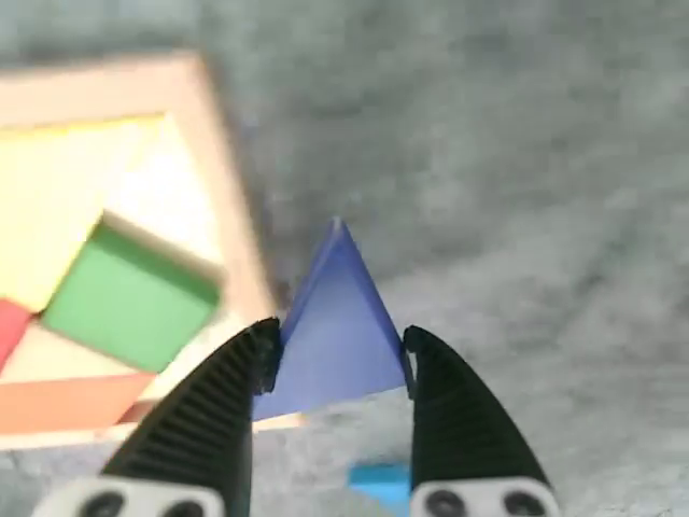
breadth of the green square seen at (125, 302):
3.5 cm.
